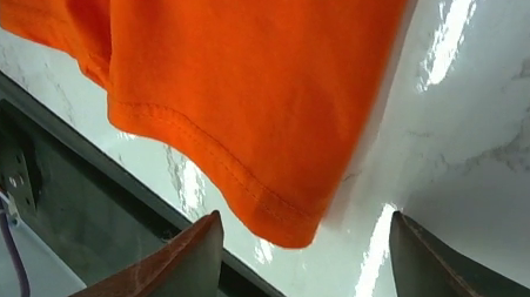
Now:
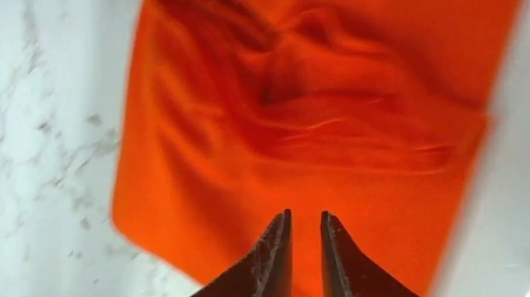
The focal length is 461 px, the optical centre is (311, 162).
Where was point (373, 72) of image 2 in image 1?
out of view
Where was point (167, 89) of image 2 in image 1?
out of view
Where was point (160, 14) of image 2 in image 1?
out of view
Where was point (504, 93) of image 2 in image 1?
out of view
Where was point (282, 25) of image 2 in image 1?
out of view
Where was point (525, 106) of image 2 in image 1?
out of view
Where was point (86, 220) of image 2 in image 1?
out of view
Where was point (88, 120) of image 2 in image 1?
out of view
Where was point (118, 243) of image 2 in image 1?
out of view
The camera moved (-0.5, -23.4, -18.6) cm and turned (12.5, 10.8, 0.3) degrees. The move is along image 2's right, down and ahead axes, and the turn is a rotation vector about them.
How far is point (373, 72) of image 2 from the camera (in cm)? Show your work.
Same point in image 1: out of view, so can't triangulate
Depth by eye: about 22.3 cm
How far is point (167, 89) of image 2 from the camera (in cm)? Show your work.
Same point in image 1: out of view, so can't triangulate
Depth by eye: about 27.4 cm
